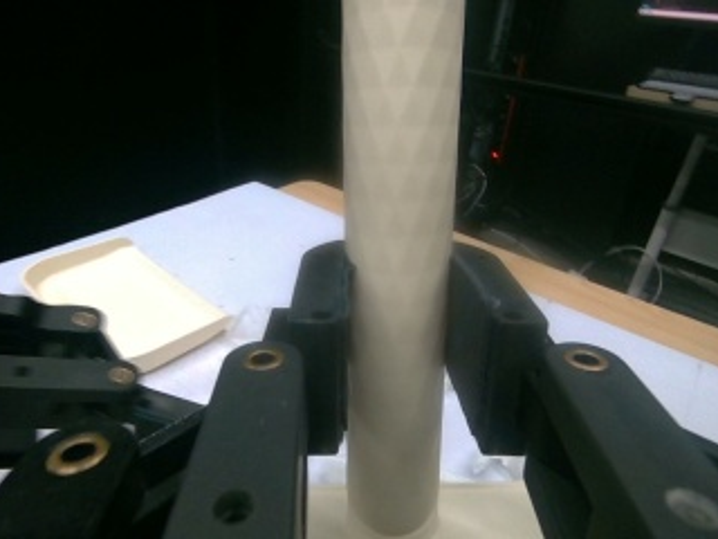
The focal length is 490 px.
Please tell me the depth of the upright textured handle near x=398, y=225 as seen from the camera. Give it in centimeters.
8.6 centimeters.
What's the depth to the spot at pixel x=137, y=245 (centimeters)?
Looks like 47.5 centimeters.
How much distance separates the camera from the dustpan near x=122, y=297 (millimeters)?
Around 399 millimeters.
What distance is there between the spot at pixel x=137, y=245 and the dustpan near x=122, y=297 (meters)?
I'd say 0.092 meters.
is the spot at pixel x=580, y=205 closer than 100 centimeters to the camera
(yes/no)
No
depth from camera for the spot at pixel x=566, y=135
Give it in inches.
68.4 inches, roughly.
